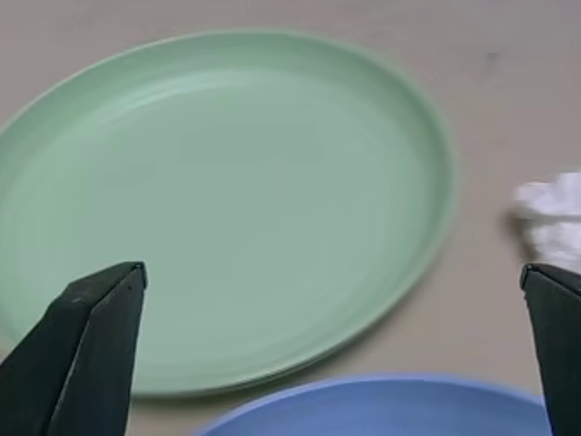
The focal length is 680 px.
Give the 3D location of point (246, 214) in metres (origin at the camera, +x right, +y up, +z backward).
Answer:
(-0.017, 0.002, -0.264)

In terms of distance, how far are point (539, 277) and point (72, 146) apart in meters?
0.235

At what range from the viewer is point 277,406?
18.9cm

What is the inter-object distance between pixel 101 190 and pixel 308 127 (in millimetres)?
92

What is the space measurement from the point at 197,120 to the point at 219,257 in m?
0.083

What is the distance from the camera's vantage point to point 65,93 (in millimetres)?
305

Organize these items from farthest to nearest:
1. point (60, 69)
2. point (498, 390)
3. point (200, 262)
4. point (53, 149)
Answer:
point (60, 69) > point (53, 149) > point (200, 262) > point (498, 390)

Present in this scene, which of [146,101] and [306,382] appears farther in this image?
[146,101]

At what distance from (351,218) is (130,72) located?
0.135 m

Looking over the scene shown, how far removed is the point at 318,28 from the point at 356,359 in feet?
0.675

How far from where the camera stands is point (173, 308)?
0.233m

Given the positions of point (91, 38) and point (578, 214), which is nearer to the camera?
point (578, 214)

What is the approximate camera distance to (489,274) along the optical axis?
0.780ft

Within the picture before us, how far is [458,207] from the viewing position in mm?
262

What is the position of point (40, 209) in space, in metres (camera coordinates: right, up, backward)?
(-0.102, 0.004, -0.273)

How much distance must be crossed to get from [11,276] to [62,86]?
10.2 centimetres

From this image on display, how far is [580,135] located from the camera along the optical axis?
0.930ft

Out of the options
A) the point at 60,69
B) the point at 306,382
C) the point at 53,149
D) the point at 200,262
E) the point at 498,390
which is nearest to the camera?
the point at 498,390

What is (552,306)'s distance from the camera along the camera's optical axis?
0.108m

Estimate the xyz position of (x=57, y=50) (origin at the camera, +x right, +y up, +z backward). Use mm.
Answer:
(-129, 93, -372)

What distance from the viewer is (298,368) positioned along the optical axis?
0.208 metres

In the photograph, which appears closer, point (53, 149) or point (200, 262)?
point (200, 262)

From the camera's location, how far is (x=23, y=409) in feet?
0.260
